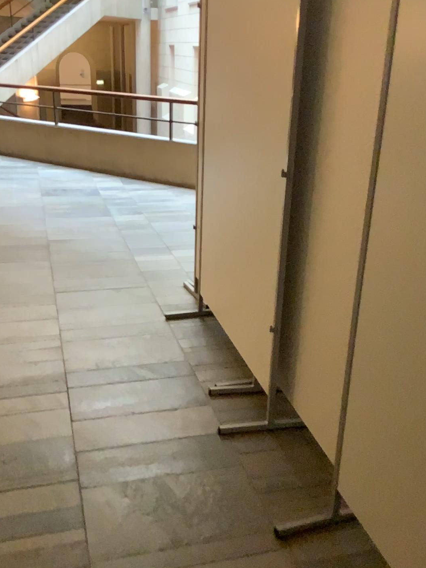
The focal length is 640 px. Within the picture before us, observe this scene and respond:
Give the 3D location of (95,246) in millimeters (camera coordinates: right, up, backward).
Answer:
(-899, 285, -4895)

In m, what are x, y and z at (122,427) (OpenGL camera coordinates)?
(-0.37, -0.59, -2.60)

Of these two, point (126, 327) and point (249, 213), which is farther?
point (126, 327)

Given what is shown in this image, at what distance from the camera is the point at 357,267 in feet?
6.10

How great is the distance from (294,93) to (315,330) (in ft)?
2.69

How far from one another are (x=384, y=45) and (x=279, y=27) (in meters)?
0.67

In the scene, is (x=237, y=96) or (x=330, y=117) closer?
(x=330, y=117)

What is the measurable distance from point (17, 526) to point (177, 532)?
516 millimetres

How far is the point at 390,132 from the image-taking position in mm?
1618

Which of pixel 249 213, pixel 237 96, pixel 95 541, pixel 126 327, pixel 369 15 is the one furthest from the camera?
pixel 126 327

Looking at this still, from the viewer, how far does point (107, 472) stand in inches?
91.0

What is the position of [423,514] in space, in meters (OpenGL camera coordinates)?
(0.52, -0.56, -1.54)

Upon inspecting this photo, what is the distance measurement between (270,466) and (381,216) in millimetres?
1132

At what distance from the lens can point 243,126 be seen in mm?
2679

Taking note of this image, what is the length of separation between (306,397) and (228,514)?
525 millimetres

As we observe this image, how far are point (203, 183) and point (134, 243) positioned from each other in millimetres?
1773

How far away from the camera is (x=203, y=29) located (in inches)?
122

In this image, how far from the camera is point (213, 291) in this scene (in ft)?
10.9

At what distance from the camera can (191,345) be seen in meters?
3.32

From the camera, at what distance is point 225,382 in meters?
2.95

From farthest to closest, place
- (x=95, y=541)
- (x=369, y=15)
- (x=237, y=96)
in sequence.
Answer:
(x=237, y=96) > (x=95, y=541) > (x=369, y=15)

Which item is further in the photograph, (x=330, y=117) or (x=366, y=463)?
(x=330, y=117)

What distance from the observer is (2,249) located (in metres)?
4.74
